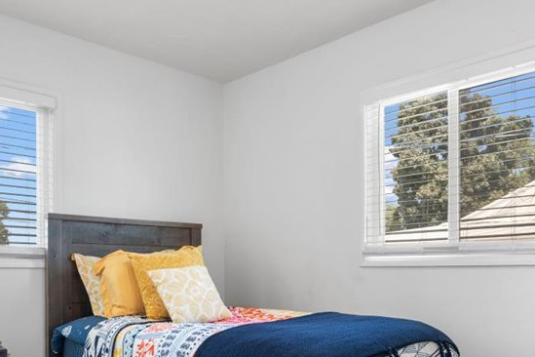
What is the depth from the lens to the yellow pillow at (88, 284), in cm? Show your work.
Edges: (79, 253), (103, 315)
True size across the view ≈ 41.2 cm
Size in pixels = √((103 - 79)² + (315 - 253)²) = 66 px
Focal length ≈ 570 px
Depth = focal length · true size / size in pixels = 570 · 41.2 / 66 = 355.8 cm
